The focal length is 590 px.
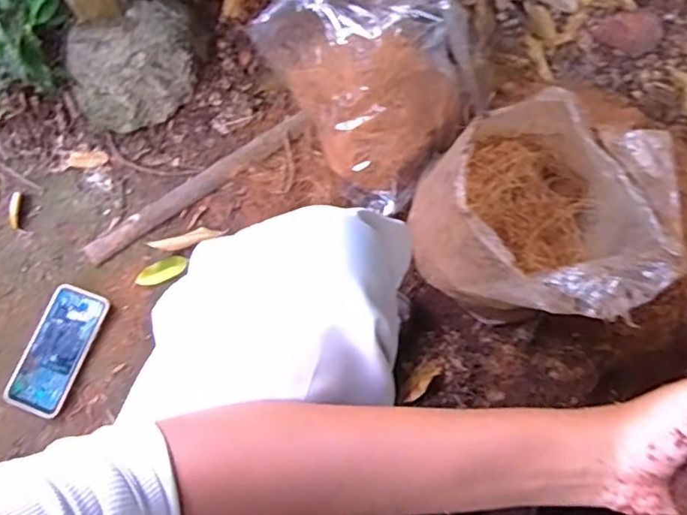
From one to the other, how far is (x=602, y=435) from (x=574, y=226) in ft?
1.396

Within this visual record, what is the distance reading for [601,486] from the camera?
0.316 m

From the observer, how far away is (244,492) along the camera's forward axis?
1.049 feet

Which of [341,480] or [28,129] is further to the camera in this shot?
[28,129]

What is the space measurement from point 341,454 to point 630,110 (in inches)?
33.12

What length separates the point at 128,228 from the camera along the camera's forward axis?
2.799 ft

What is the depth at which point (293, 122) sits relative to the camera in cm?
93.4

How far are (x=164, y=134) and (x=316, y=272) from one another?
0.636 metres

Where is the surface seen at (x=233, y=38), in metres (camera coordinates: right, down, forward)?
(-0.178, -0.356, 0.949)

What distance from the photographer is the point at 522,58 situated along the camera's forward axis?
3.238 ft

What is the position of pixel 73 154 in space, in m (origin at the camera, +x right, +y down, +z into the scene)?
(-0.416, -0.159, 0.891)

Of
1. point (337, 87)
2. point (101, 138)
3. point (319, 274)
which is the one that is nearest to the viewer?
point (319, 274)

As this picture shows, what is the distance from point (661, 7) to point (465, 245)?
63.6 cm

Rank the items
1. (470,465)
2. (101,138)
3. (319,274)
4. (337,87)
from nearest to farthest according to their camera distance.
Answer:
(470,465) < (319,274) < (337,87) < (101,138)

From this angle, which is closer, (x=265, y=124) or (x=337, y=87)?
(x=337, y=87)

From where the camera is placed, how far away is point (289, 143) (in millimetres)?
918

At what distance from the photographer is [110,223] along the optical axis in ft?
2.845

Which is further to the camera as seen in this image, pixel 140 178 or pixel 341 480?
pixel 140 178

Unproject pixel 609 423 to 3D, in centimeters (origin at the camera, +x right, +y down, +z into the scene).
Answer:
(13.9, 8.7, 31.4)

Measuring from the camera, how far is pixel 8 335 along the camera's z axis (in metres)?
0.801

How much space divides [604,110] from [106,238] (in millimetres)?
796

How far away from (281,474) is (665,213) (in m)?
0.472

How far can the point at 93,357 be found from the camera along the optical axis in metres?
0.801
